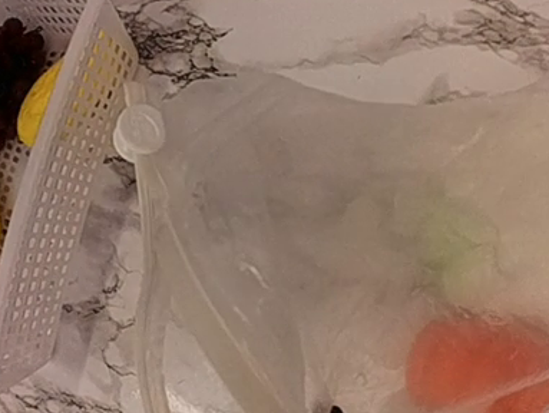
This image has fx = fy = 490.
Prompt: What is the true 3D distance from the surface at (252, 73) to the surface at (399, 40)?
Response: It comes to 10.7 centimeters.

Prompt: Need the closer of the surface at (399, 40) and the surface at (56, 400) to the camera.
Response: I'd say the surface at (399, 40).

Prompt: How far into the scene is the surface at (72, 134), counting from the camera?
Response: It's 31.3 centimeters away.

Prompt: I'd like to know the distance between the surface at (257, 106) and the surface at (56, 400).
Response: Just about 29.2 centimeters.

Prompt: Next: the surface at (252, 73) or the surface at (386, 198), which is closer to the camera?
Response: Closer: the surface at (386, 198)

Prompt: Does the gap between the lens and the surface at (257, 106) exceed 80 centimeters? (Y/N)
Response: N.

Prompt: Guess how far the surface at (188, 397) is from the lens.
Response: Looks like 32.4 centimeters.

